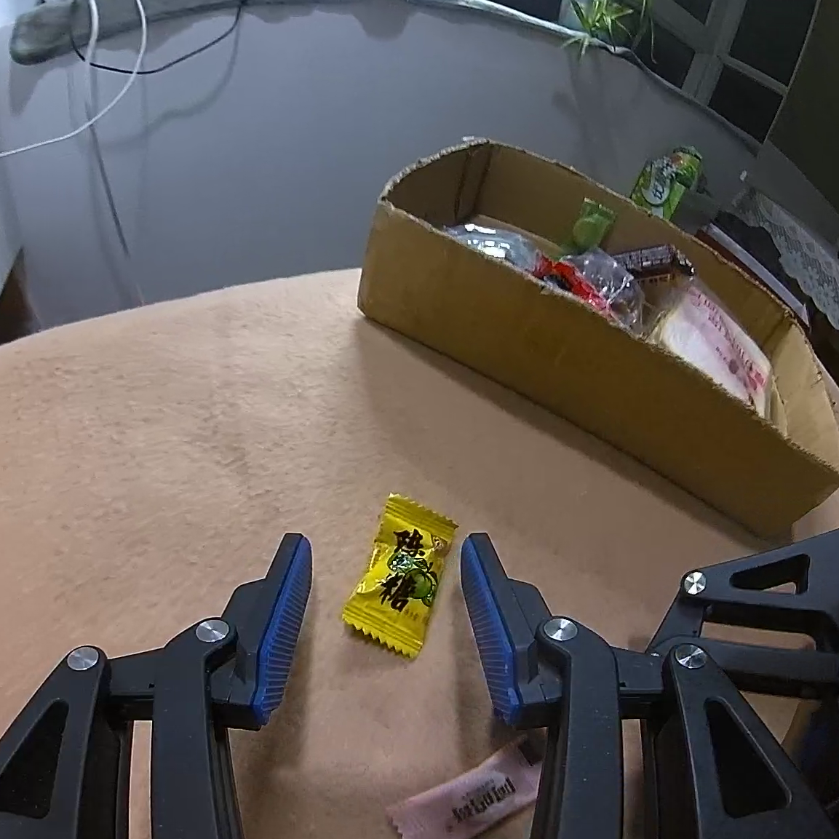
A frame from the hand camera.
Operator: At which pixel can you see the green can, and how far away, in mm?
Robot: column 669, row 178, 661 mm
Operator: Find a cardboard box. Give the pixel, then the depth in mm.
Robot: column 577, row 354, 159 mm
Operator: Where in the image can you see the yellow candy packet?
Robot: column 401, row 585
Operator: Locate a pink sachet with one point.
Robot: column 468, row 808
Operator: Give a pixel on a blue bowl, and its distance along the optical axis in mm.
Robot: Not found
